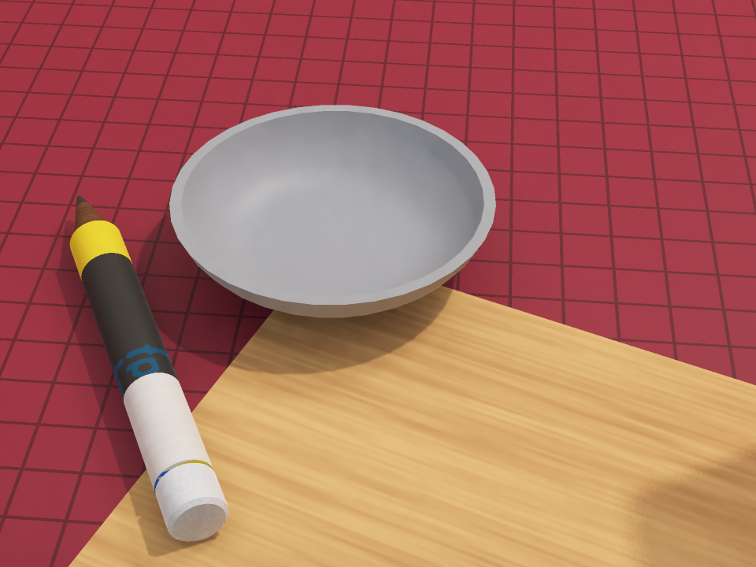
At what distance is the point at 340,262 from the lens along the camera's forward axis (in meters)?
0.348

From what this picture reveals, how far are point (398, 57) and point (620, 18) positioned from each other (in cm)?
7.9

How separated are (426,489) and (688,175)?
0.140m

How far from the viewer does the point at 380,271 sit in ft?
1.132

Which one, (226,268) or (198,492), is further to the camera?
(226,268)

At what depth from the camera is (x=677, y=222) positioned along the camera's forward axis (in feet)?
1.209

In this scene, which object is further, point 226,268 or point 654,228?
point 654,228

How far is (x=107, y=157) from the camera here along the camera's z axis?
15.32 inches

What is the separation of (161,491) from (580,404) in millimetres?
100

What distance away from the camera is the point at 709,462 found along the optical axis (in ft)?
0.993

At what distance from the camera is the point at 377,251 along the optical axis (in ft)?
1.152

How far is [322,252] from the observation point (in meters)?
0.351

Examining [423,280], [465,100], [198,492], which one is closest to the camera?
[198,492]

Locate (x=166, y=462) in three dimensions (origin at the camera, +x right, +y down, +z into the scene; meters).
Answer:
(-0.045, 0.038, 0.285)

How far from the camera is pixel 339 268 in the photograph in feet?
1.135

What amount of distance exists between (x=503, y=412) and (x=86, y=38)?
20.7cm

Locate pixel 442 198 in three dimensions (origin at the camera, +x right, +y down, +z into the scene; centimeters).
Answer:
(1.7, -2.3, 36.1)

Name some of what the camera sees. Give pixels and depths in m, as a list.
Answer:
- bowl (332, 209): 0.364 m
